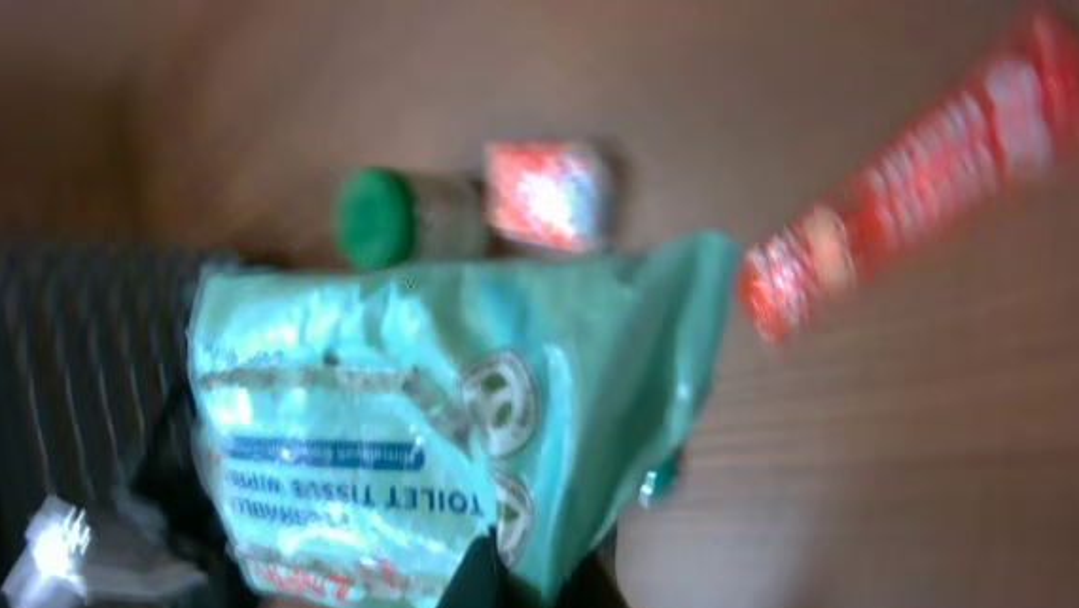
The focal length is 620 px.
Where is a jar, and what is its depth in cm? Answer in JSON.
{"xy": [409, 214], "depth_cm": 38.8}
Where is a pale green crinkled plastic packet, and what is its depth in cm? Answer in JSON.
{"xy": [442, 400], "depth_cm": 9.0}
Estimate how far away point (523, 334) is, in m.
0.084
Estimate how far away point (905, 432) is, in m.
0.287
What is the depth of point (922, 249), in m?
0.277
